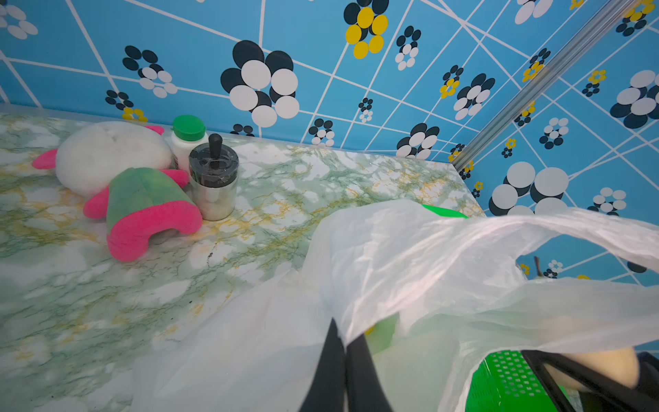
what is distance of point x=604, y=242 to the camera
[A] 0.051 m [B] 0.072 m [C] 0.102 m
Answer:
C
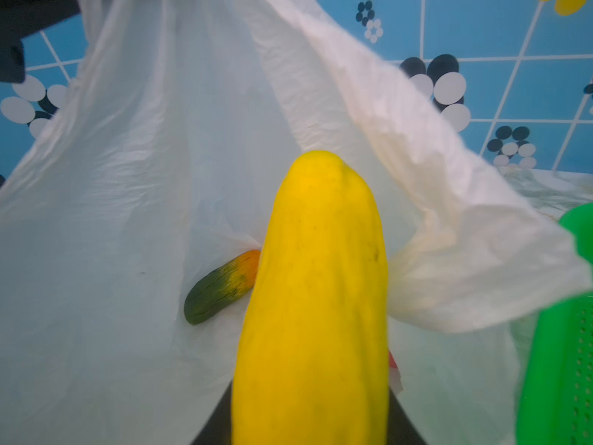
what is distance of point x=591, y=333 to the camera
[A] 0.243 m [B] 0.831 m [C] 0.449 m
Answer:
A
